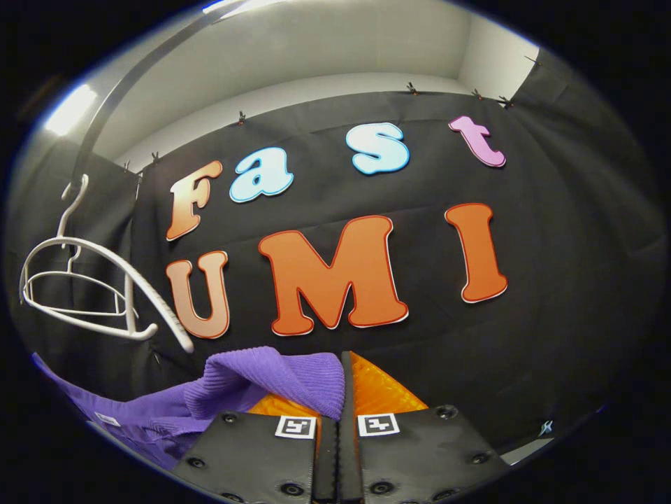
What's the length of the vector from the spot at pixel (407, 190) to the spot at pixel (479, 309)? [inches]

16.8 inches

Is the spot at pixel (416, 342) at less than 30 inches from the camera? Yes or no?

Yes

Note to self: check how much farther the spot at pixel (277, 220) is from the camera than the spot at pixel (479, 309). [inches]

7.4 inches

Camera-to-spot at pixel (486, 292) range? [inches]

19.4 inches

